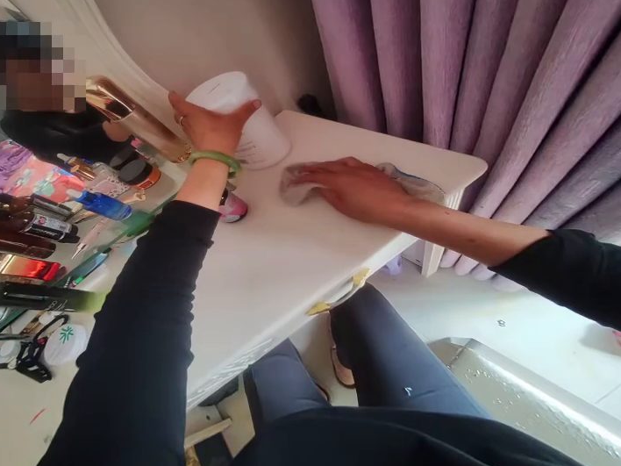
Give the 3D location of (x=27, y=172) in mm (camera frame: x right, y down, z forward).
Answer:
(-1941, -528, 1406)

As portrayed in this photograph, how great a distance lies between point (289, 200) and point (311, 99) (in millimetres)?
351

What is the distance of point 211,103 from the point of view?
31.7 cm

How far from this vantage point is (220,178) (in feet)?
0.964

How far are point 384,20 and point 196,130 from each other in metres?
0.264

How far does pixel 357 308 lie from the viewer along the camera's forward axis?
0.621 metres

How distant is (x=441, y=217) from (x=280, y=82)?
0.452 meters

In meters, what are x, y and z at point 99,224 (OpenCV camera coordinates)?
(-0.324, -0.013, 0.357)

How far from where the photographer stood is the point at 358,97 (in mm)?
445

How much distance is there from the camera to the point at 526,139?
0.346 meters

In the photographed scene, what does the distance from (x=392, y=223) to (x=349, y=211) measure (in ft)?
0.162

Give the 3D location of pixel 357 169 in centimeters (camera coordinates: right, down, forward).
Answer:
(5.6, -10.6, 35.8)

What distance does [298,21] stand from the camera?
447 mm

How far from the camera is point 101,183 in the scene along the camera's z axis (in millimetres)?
351

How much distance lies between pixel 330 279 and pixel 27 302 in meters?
0.406

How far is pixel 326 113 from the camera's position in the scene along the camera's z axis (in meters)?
0.600

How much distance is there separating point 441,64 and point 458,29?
3.9 cm

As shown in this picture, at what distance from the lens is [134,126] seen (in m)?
0.295
